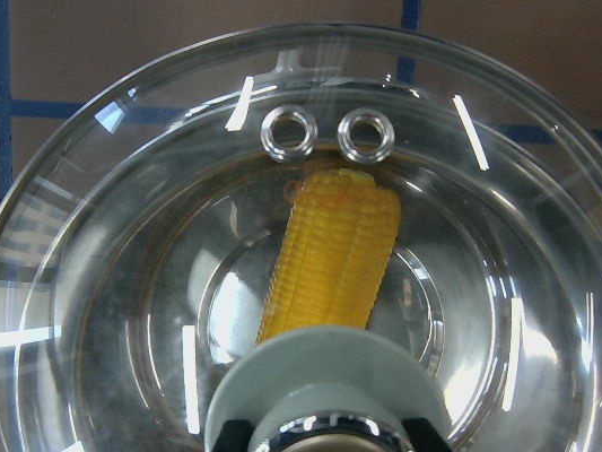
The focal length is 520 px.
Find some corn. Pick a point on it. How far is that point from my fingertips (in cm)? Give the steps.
Where the fingertips would meet: at (325, 446), depth ≈ 16.0 cm
Corn: at (340, 236), depth ≈ 22.6 cm
Forward = object depth - fingertip depth = 22.6 - 16.0 = 6.6 cm
Right of the fingertips ≈ 1.1 cm
Down from the fingertips ≈ -6.6 cm
Total distance = sqrt(forward^2 + right^2 + down^2) = sqrt(6.6^2 + 1.1^2 + (-6.6)^2) = 9.4 cm
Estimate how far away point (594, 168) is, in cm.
18.1
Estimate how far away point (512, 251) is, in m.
0.226
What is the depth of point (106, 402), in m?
0.223
